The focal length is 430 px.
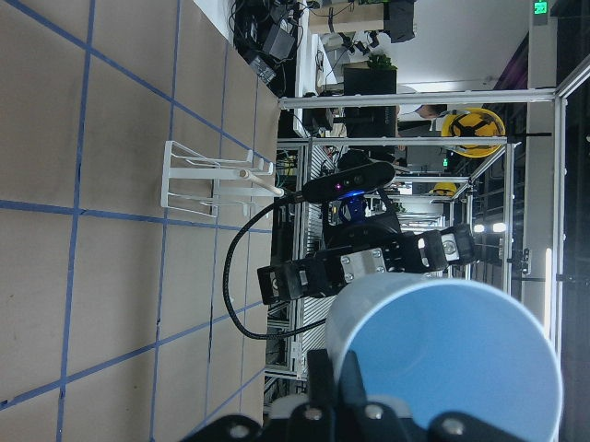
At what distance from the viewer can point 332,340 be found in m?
0.162

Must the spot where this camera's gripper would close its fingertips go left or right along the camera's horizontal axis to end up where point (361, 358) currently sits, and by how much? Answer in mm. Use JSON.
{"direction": "right", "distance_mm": 20}

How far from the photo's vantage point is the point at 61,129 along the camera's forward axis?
57.7 centimetres

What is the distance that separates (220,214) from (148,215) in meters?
0.315

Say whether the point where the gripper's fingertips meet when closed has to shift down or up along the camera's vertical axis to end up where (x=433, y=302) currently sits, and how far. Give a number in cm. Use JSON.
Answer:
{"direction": "up", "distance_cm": 2.0}

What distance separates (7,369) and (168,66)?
1.915 ft

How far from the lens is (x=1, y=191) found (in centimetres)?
49.5

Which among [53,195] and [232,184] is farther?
[232,184]

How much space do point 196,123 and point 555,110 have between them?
1.141 meters

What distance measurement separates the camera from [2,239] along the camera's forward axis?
1.634 ft

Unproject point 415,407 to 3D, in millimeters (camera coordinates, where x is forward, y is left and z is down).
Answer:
(193, -53, 84)

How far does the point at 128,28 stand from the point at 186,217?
381 millimetres

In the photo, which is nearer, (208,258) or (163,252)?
(163,252)

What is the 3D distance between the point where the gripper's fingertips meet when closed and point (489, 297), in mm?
67

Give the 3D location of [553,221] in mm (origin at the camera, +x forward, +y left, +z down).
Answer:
(1377, -825, -4)

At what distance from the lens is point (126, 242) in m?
0.725

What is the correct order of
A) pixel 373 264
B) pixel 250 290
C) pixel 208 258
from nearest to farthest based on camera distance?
1. pixel 373 264
2. pixel 208 258
3. pixel 250 290

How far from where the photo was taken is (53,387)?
1.910 ft

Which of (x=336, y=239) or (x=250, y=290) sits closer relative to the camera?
(x=336, y=239)

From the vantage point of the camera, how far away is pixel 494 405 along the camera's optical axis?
173 millimetres

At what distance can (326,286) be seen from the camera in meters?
0.311

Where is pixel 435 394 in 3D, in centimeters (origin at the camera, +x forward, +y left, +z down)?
(19.7, -6.3, 7.9)

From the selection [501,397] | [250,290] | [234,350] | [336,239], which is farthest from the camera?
[250,290]

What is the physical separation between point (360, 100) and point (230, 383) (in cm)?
103.7

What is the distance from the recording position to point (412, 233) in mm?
301

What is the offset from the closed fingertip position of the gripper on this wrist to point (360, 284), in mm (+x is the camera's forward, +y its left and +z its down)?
(28, -15, -30)

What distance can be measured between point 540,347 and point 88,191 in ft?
2.057
